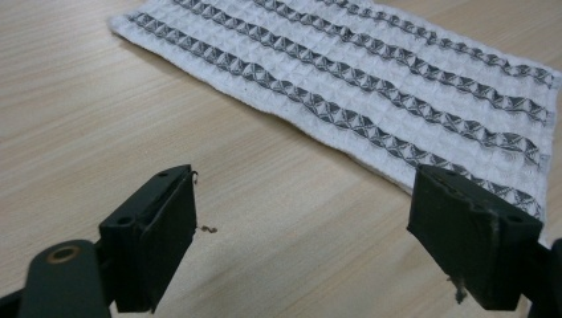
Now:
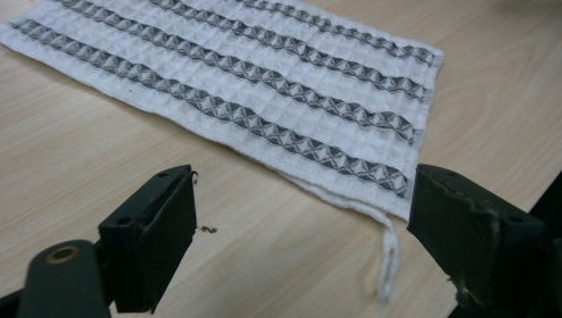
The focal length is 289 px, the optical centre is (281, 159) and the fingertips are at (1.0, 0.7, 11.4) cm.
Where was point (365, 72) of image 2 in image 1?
[479, 89]
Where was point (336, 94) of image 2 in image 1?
[451, 110]
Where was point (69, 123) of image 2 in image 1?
[183, 117]
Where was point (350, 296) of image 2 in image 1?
out of view
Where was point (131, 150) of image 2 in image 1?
[248, 149]
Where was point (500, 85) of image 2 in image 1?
out of view
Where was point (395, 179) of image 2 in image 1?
[529, 205]
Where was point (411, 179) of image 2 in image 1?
[543, 207]
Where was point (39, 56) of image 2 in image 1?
[155, 48]
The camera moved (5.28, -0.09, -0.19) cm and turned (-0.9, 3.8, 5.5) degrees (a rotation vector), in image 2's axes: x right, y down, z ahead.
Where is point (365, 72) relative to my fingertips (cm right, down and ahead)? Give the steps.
Same point in image 1: (479, 89)
Lens distortion: small
Corrected for the turn = (479, 89) rotated by (0.9, -3.8, -5.5) degrees = (445, 70)
Disparity in x = 445 − 365 = 80 px
Pixels from centre = 445 − 281 = 164 px
Depth = (focal length × move right − pixels from centre × move ahead) / disparity = (289 × 5.28 − 164 × (-0.19)) / 80 = (1525.92 − (-31.16)) / 80 = 1557.08 / 80 = 19.5 cm
Right of the camera = (x − centre x) × depth / focal length = (365 − 281) × 19.5 / 289 = 5.7 cm
Down from the camera = (y − centre y) × depth / focal length = (72 − 159) × 19.5 / 289 = -5.9 cm
From the fingertips = (right, down, depth) − fingertips = (5.7, -5.9, 19.5) − (1.0, 0.7, 11.4) = (4.7, -6.6, 8.1) cm
Is that point where the fingertips would close? no
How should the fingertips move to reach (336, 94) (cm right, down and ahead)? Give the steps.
Same point in image 1: (451, 110)
Lens distortion: small
Corrected for the turn = (451, 110) rotated by (0.9, -3.8, -5.5) degrees = (421, 92)
Disparity in x = 421 − 336 = 85 px
Pixels from centre = 421 − 281 = 140 px
Depth = (focal length × move right − pixels from centre × move ahead) / disparity = (289 × 5.28 − 140 × (-0.19)) / 85 = (1525.92 − (-26.6)) / 85 = 1552.52 / 85 = 18.3 cm
Right of the camera = (x − centre x) × depth / focal length = (336 − 281) × 18.3 / 289 = 3.5 cm
Down from the camera = (y − centre y) × depth / focal length = (94 − 159) × 18.3 / 289 = -4.1 cm
From the fingertips = (right, down, depth) − fingertips = (3.5, -4.1, 18.3) − (1.0, 0.7, 11.4) = (2.5, -4.8, 6.9) cm
Is that point where the fingertips would close? no
